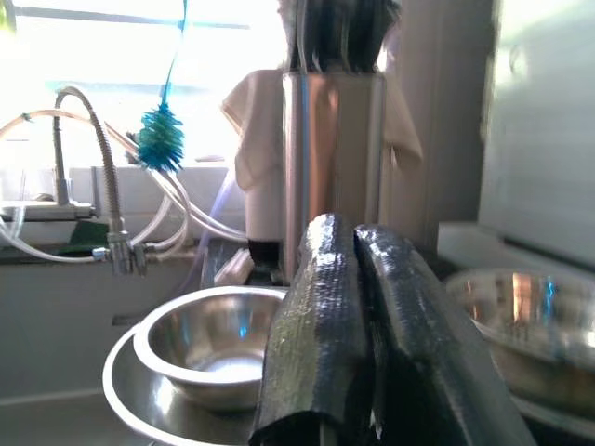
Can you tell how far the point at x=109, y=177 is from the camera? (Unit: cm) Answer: 44.6 cm
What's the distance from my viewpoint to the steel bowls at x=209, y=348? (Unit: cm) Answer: 27.6 cm
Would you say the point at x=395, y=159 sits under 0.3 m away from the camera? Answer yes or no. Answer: No
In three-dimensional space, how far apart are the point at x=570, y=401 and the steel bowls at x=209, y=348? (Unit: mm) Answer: 231 mm
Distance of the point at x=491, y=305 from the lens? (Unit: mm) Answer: 299 mm
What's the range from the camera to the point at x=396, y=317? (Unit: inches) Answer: 2.4 in
